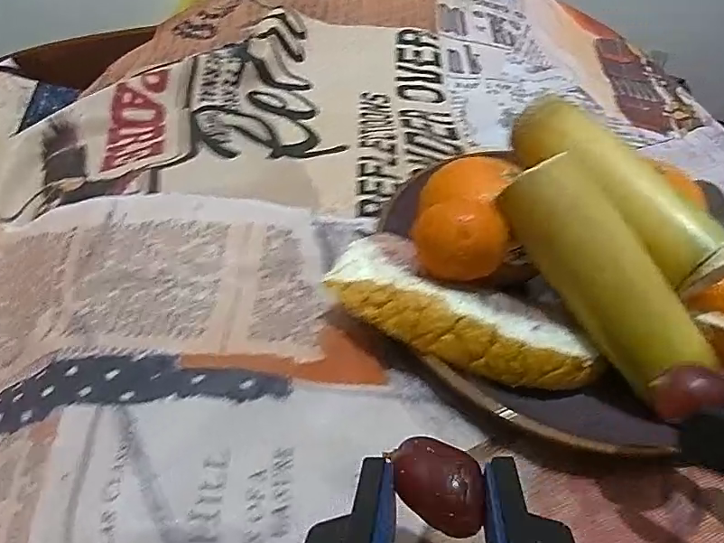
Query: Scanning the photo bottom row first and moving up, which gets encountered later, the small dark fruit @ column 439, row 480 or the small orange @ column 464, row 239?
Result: the small orange
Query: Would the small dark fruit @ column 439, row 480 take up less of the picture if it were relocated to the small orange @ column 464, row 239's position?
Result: yes
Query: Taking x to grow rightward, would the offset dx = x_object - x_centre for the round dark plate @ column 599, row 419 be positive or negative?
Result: positive
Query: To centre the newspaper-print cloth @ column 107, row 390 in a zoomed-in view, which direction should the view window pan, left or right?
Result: left
